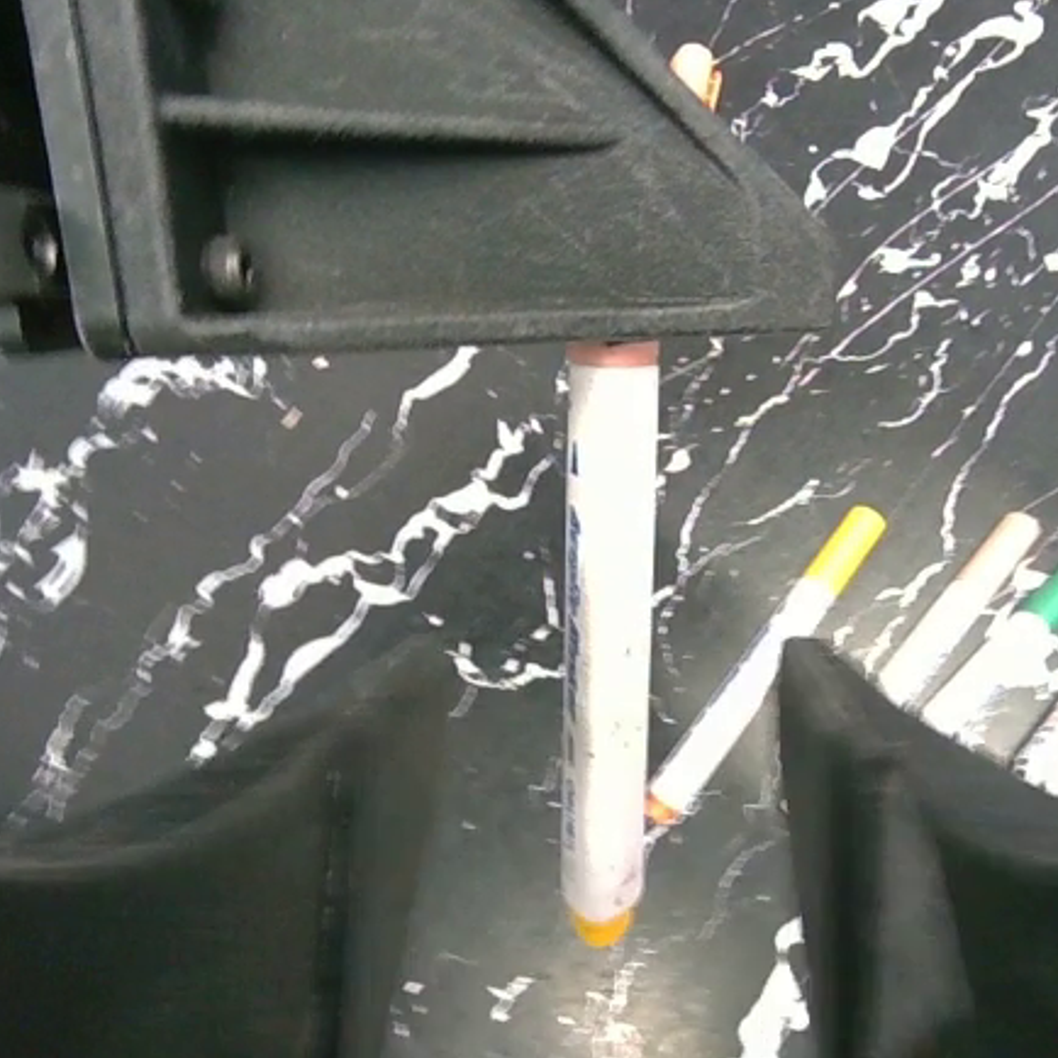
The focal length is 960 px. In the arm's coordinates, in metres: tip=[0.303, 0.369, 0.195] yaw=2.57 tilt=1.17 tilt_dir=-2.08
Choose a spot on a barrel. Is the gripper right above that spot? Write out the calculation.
Barrel: at (608, 613)
Spot straight below the gripper: (612, 653)
Offset right in the picture ≈ 0.001 m
Offset up in the picture ≈ 0.003 m
Picture right, in the arm's axes = (cos(yaw), sin(yaw)) = (cos(2.57), sin(2.57)) = (-0.841, 0.541)
Picture up, in the arm's axes = (-sin(yaw), cos(yaw)) = (-0.541, -0.841)
Move = offset right * picture right + offset up * picture up = 0.001 * (-0.841, 0.541) + 0.003 * (-0.541, -0.841) = (-0.002, -0.002) m
Goal = tip + move = (0.303, 0.369) + (-0.002, -0.002) = (0.301, 0.367) m
Distance to move = sqrt((-0.002)^2 + (-0.002)^2) = 0.003 m
Lined up (within 0.02 m)? 0.003 < 0.02, so yes
